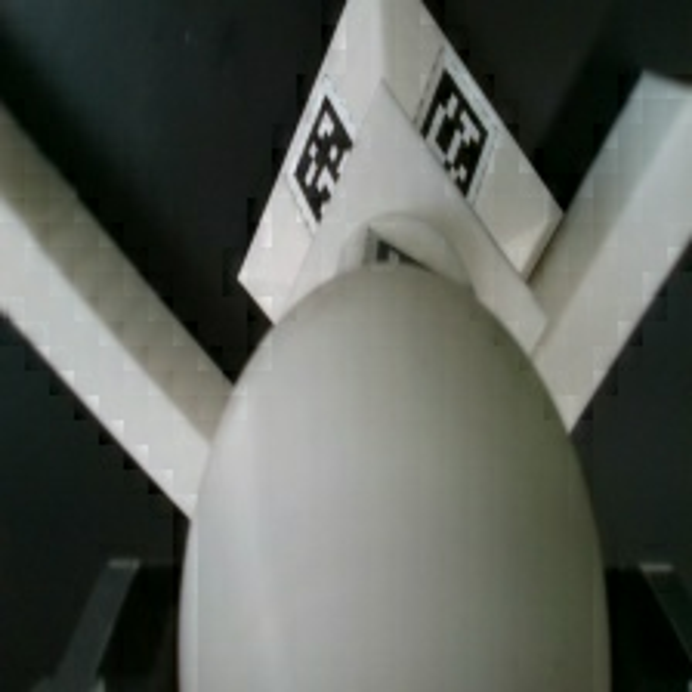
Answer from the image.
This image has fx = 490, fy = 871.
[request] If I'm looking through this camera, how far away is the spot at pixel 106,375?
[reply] 178 mm
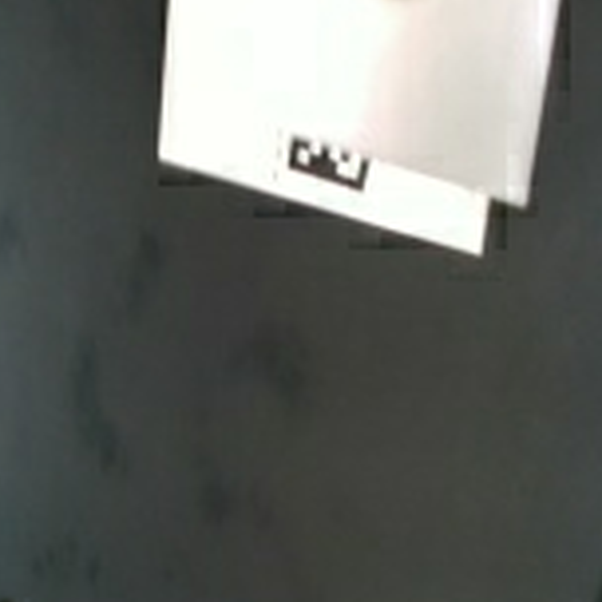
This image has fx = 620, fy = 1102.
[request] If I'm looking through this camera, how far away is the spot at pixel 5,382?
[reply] 174 mm
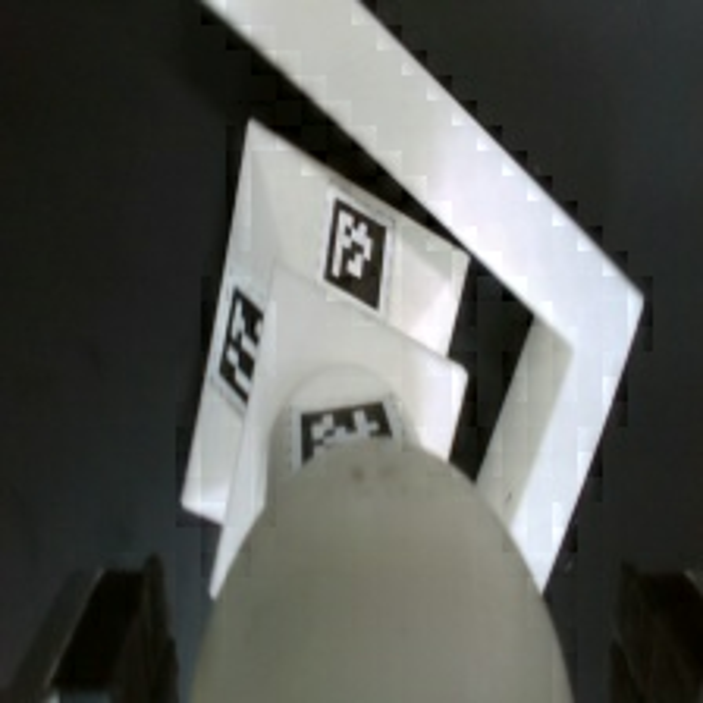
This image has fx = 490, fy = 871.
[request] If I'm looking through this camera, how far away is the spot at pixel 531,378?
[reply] 195 mm
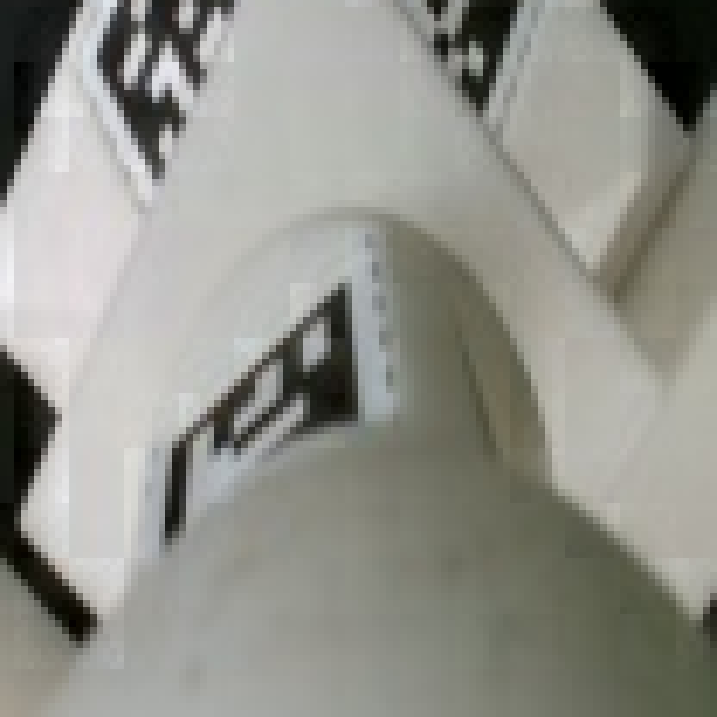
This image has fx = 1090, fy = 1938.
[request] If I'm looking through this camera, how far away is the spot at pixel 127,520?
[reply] 136 mm
